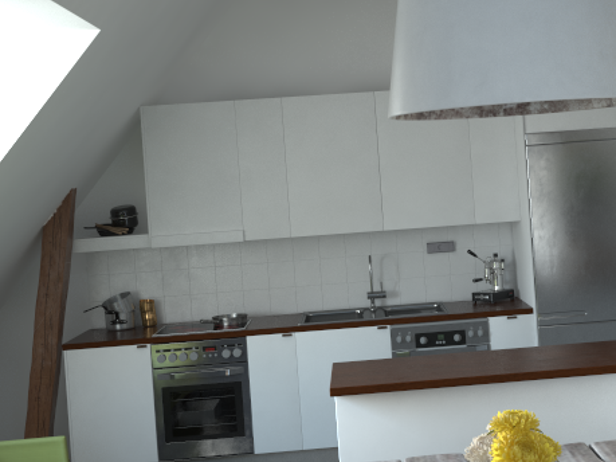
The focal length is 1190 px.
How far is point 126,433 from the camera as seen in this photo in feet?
24.8

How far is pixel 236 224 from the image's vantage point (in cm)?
776

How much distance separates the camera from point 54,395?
7744 millimetres

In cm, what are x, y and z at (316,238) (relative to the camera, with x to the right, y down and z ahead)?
(6, 5, 820)

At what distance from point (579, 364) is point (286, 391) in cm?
270

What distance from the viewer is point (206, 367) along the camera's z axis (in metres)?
7.51

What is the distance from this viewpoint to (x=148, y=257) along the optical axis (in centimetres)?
825

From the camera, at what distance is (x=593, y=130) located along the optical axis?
733cm

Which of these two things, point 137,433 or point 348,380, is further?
point 137,433

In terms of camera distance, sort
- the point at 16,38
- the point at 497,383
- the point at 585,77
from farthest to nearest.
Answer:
the point at 16,38, the point at 497,383, the point at 585,77

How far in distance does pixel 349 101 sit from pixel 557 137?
1365 mm

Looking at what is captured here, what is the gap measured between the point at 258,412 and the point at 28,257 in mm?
1817

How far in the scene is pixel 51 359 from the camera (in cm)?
767

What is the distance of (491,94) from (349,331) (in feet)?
15.8

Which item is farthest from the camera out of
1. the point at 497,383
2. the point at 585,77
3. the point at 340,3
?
the point at 340,3

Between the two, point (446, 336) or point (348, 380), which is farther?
point (446, 336)

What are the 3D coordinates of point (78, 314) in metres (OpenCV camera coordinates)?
(-1.53, 0.56, 8.29)

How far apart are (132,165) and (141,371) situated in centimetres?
149

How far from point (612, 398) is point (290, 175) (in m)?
3.15

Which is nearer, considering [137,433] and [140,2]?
[140,2]

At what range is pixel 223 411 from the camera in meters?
7.52

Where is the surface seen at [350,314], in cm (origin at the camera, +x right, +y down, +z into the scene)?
(30, 57, 816)

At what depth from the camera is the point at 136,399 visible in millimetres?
7539
